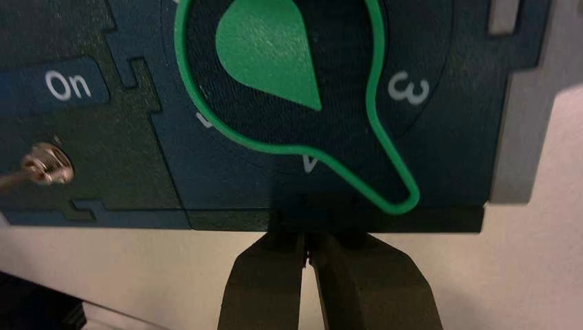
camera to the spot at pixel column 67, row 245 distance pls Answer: 11.2 in
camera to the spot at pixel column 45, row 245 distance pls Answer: 11.5 in
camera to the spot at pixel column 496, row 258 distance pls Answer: 7.6 in
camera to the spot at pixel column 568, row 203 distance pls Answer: 6.6 in
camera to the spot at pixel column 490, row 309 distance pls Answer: 8.4 in
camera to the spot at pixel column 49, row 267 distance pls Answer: 12.1 in
